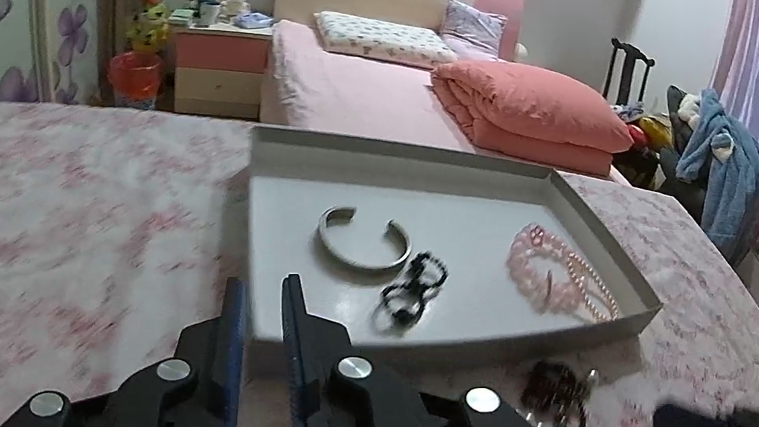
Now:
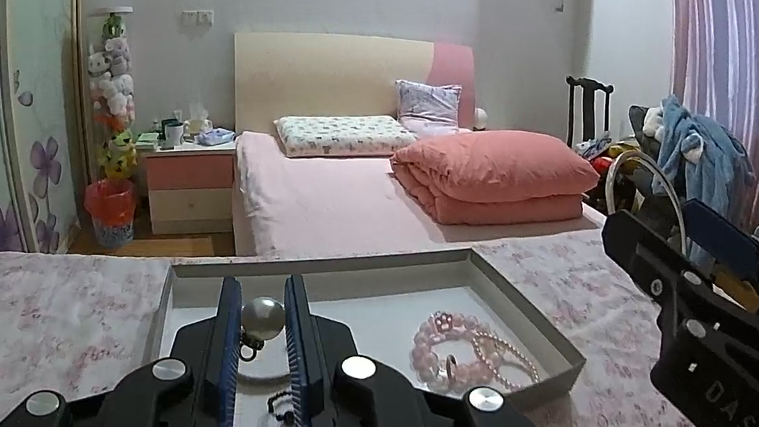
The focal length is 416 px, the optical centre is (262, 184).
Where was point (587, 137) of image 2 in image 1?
[620, 101]
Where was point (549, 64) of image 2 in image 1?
[597, 21]
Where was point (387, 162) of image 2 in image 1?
[426, 75]
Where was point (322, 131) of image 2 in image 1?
[363, 31]
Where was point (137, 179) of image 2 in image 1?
[165, 55]
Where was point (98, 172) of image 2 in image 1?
[125, 44]
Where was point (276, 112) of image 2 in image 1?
[317, 6]
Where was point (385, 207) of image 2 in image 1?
[422, 117]
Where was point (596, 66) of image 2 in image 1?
[642, 37]
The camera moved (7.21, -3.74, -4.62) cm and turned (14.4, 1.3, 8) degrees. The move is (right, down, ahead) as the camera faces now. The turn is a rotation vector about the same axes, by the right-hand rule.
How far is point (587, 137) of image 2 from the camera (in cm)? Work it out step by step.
Same point in image 1: (620, 101)
Lens distortion: too large to triangulate
Depth ~ 204.6 cm
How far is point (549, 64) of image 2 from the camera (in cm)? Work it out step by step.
Same point in image 1: (597, 21)
Lens distortion: too large to triangulate
Depth ~ 238.2 cm
